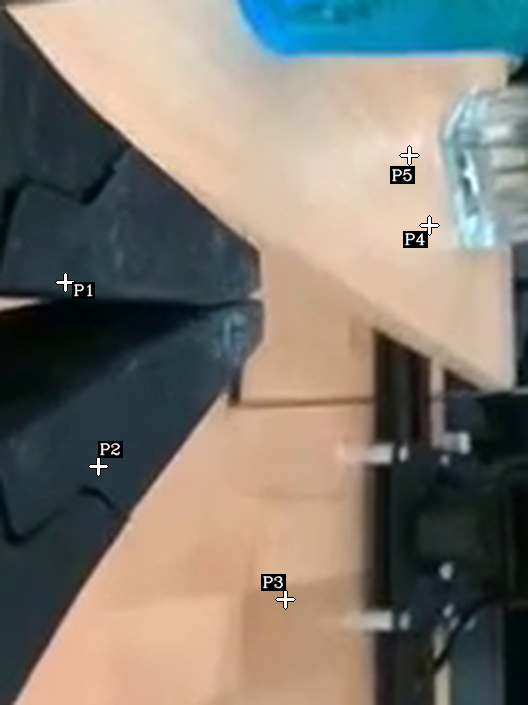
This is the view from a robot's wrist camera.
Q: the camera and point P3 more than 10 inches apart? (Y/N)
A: Y
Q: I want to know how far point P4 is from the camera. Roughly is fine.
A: 15 inches
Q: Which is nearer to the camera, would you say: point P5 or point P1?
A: point P1
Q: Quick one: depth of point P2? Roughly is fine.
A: 3 inches
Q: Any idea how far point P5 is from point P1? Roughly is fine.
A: 12 inches
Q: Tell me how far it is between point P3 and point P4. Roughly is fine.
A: 12 inches
